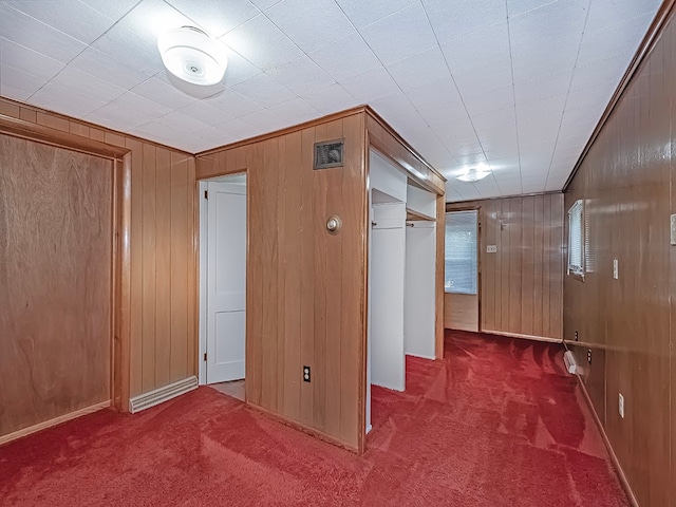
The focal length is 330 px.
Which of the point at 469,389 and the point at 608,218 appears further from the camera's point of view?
the point at 469,389

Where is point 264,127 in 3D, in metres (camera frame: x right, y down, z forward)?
(-0.58, -1.00, 2.58)

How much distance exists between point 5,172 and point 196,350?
206 centimetres

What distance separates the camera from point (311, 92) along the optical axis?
2.02m

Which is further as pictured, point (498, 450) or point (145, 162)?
point (145, 162)

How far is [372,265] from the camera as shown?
3439 mm

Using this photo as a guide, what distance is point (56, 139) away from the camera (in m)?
2.39

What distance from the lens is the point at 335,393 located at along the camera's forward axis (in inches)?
91.3

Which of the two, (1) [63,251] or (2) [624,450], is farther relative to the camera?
(1) [63,251]

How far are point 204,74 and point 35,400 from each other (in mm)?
2638

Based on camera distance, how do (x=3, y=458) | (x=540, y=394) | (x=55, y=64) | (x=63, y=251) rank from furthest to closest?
(x=540, y=394), (x=63, y=251), (x=3, y=458), (x=55, y=64)

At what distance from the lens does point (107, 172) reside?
276cm

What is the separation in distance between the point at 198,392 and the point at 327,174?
8.03 feet

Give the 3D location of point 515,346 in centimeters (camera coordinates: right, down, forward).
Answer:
(263, 138, 481)

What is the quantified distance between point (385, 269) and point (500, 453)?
69.3 inches

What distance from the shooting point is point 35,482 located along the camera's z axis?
189 cm

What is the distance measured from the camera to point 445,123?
2441mm

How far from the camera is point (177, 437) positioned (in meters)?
2.38

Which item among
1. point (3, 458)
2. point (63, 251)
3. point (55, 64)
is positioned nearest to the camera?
point (55, 64)

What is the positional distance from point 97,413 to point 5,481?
0.81m

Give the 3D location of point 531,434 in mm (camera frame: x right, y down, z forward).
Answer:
(1454, 1359, 2445)

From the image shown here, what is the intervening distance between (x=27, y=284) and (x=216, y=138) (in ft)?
5.80

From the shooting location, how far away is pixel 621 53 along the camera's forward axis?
1593mm
